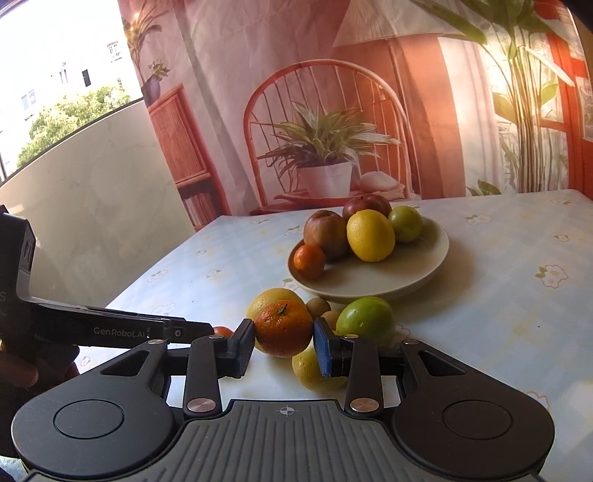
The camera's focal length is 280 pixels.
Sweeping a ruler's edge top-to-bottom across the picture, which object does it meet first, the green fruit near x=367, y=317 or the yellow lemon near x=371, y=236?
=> the yellow lemon
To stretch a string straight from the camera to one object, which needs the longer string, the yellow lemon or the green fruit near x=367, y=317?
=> the yellow lemon
